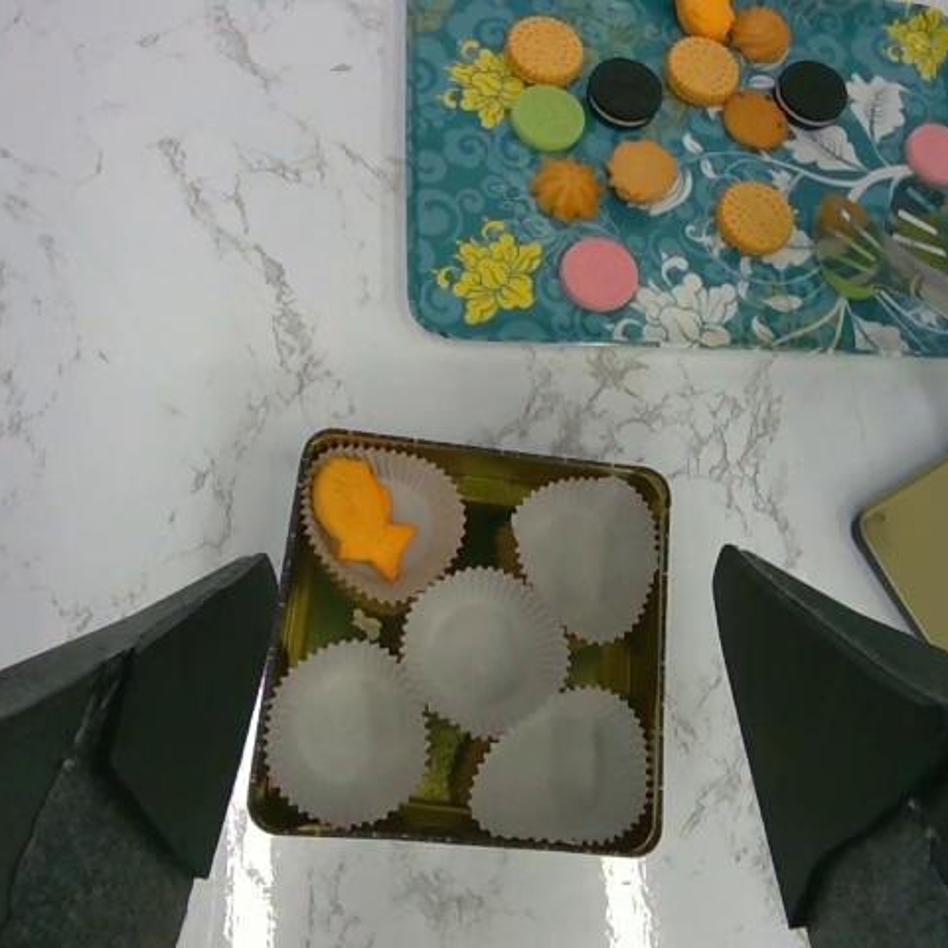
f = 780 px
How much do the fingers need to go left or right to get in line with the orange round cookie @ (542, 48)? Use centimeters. My estimate is 2.9 cm right.
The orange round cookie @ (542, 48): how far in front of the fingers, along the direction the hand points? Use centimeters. 41.7 cm along the approach axis.
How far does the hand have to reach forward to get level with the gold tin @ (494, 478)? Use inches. Approximately 6.2 in.
